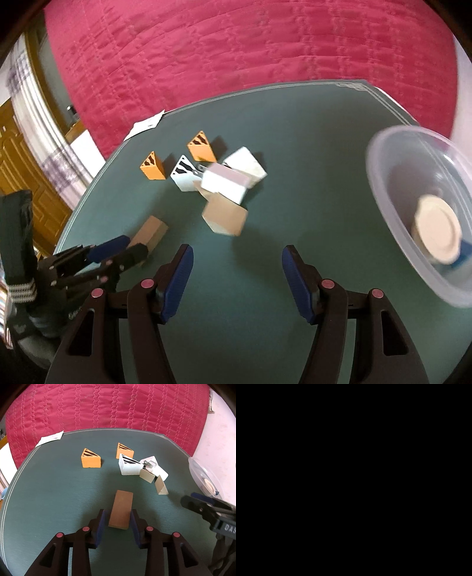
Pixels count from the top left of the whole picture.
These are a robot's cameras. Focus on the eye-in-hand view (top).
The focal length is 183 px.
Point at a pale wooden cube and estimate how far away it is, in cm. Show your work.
Position in the image: (225, 217)
Edges: (205, 207), (244, 225)
Size in pixels = sqrt((244 - 205)^2 + (225 - 207)^2) = 43 px
Actual size ≈ 4.1 cm
Distance = focal length * actual size / size in pixels = 183 * 4.1 / 43 = 17.4 cm
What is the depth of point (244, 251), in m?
0.155
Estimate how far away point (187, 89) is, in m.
0.487
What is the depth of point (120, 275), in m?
0.172
